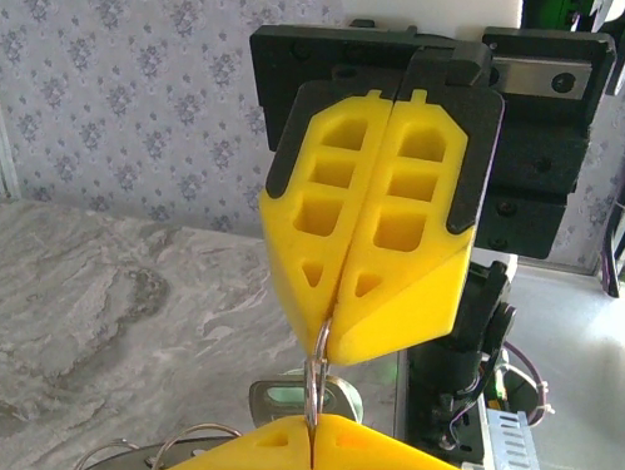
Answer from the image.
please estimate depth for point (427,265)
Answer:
10.4 cm
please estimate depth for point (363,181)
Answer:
11.6 cm
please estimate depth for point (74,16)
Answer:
74.3 cm
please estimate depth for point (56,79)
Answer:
79.2 cm
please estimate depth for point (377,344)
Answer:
10.8 cm
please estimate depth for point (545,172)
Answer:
15.1 cm
